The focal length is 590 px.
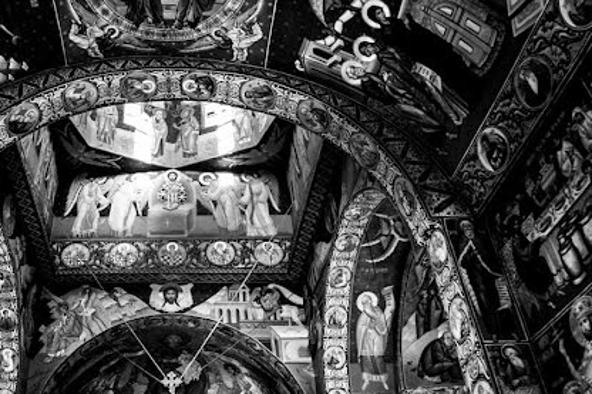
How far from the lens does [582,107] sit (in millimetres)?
5864

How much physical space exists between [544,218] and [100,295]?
974 cm

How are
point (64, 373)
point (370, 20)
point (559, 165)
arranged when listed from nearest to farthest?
point (559, 165) < point (370, 20) < point (64, 373)

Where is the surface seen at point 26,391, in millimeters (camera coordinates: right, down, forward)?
(-5623, 4087, 11398)

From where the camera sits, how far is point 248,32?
7.96 meters

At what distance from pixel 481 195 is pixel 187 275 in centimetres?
762

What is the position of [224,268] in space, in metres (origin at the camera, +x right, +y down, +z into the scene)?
(-1.65, 1.61, 13.30)

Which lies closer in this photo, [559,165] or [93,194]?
[559,165]

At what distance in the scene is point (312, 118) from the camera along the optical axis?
8431 mm

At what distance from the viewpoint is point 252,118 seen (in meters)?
13.3

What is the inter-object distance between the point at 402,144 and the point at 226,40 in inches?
104

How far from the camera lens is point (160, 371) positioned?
1358 cm

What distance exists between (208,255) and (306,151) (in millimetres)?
3209

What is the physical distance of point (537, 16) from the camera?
20.0ft

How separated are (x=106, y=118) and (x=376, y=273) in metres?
6.74

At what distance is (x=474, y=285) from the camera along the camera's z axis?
22.7 ft

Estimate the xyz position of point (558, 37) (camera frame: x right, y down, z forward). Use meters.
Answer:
(2.24, -1.38, 5.99)

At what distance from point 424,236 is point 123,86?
443 cm

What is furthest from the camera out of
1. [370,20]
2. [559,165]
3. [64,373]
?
[64,373]

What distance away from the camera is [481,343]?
6522mm

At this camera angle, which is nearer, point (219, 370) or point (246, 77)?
point (246, 77)

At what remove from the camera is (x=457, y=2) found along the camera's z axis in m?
6.76

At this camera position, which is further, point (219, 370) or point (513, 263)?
point (219, 370)
